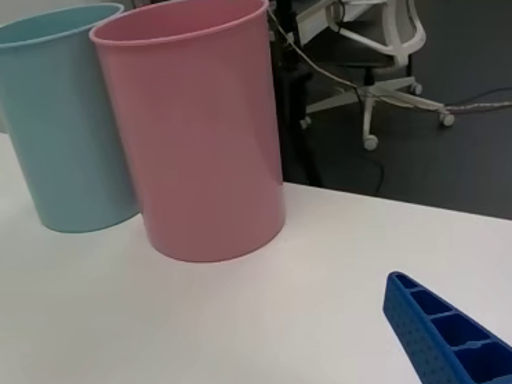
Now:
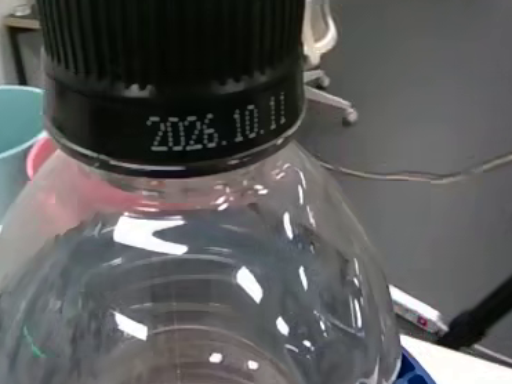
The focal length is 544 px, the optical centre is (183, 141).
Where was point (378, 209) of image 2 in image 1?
[481, 206]
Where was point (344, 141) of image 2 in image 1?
[440, 144]
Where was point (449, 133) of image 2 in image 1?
out of view
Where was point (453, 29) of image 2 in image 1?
out of view
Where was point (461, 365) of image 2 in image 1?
out of view
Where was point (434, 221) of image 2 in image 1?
out of view
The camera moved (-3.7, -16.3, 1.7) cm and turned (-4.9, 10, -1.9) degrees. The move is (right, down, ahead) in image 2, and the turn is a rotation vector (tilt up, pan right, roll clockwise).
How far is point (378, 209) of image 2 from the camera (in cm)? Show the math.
Match in image 1: (481, 206)
Lens distortion: small
Without the rotation = (481, 206) rotated by (4.9, -10, 1.9) degrees = (364, 164)
Shift in y = 164 - 209 = -45 px
Pixels from centre = 164 - 141 = 23 px
Depth = (focal length * move down - pixels from centre * move ahead) / shift = (544 * (-16.3) - 23 * 1.7) / (-45) = (-8867.2 - 39.1) / (-45) = -8906.3 / (-45) = 197.9 cm
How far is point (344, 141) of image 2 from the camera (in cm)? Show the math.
Match in image 1: (440, 144)
Lens distortion: small
Without the rotation = (440, 144) rotated by (4.9, -10, 1.9) degrees = (333, 105)
Shift in y = 105 - 141 = -36 px
Pixels from centre = 105 - 141 = -36 px
Depth = (focal length * move down - pixels from centre * move ahead) / shift = (544 * (-16.3) - (-36) * 1.7) / (-36) = (-8867.2 - (-61.2)) / (-36) = -8806 / (-36) = 244.6 cm
